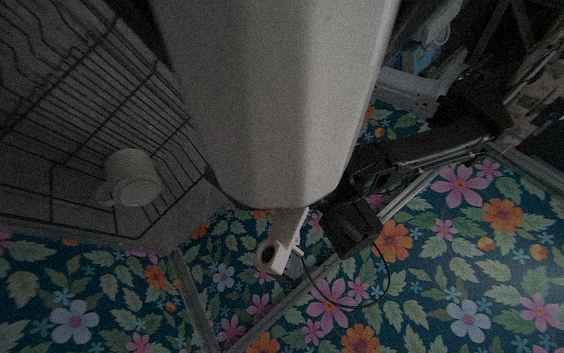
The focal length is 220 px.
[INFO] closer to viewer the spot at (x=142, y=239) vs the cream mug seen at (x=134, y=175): The cream mug seen at (x=134, y=175).
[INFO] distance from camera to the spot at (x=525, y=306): 20.5 inches.
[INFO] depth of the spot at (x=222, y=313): 27.7 inches.
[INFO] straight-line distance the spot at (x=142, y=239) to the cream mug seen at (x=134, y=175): 14.1 inches.
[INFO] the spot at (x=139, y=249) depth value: 27.0 inches.
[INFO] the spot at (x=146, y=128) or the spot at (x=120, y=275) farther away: The spot at (x=120, y=275).
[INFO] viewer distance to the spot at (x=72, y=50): 13.0 inches.
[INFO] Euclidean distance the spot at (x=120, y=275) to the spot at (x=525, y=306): 41.1 inches.
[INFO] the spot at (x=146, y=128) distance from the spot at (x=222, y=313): 22.7 inches.
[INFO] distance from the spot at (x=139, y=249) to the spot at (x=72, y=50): 21.7 inches.
